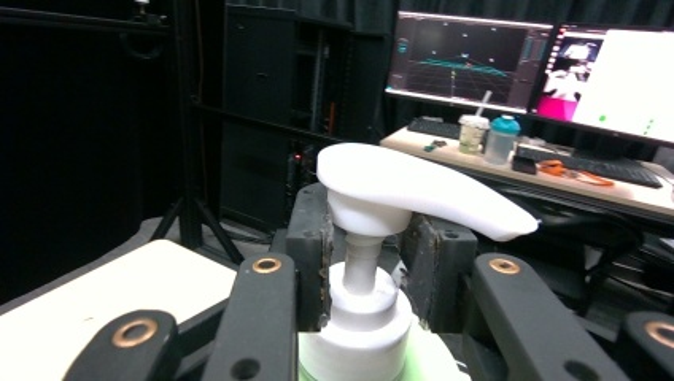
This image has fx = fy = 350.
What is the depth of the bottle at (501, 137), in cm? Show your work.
Real size ≈ 15.6 cm
Edge pixels: (494, 162), (508, 117)
Apparent size = √((508 − 494)² + (162 − 117)²) = 47 px
Depth = focal length × real size ÷ apparent size = 350 × 15.6 ÷ 47 = 116.2 cm
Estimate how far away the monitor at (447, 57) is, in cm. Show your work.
Real size ≈ 59.5 cm
Edge pixels: (393, 51), (538, 69)
Apparent size = √((538 − 393)² + (69 − 51)²) = 146 px
Depth = focal length × real size ÷ apparent size = 350 × 59.5 ÷ 146 = 142.6 cm
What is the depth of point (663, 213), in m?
0.942
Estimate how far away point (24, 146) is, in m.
1.130
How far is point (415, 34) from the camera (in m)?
1.493
